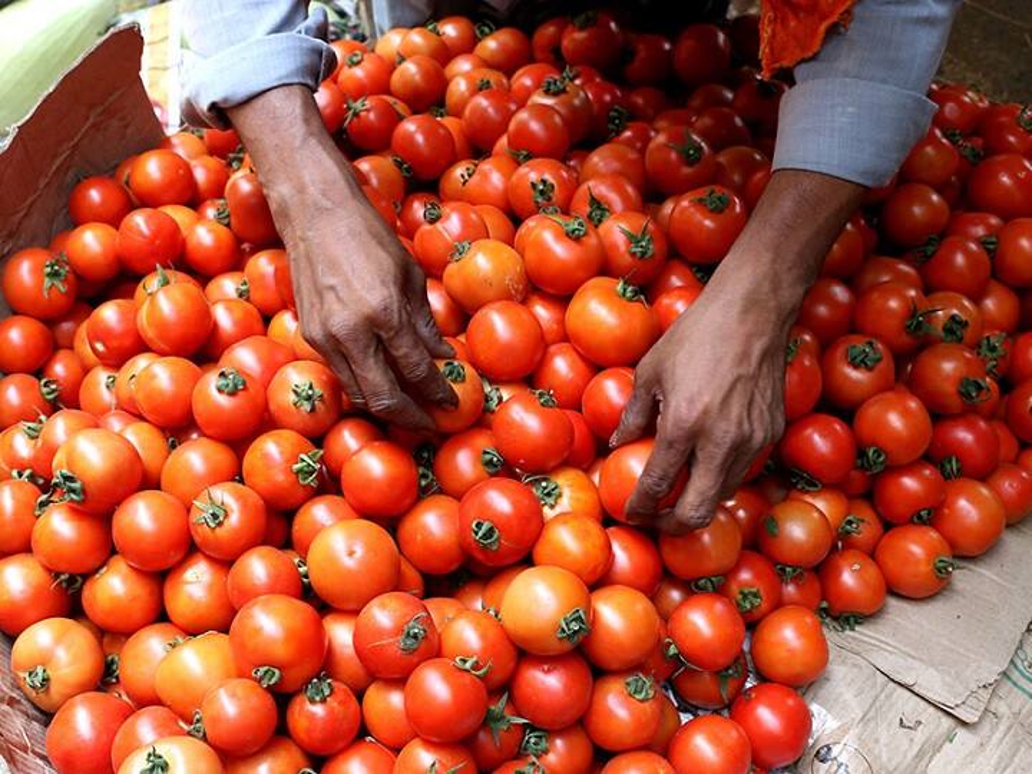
Input: What's the front-to-back distance from the surface at (x=629, y=602) to the surface at (x=779, y=48), relative to the camera? No need to be exact.
Output: 6 inches.
Input: What's the front-to-back distance from the large tomato at (x=546, y=611) to the surface at (x=849, y=493), relative to the camera? No need to be exact.
Output: 9 inches.
Input: The surface at (x=328, y=407) is how far from the camera? No need to be exact.
Output: 45 inches.
Input: Could you work out the distance between the surface at (x=779, y=48) and the large tomato at (x=546, y=611)? No need to be exact.
Output: 21 inches.
Input: What's the distance between the surface at (x=328, y=407) and the surface at (x=849, y=493)? No need to be exact.
Output: 18 inches.
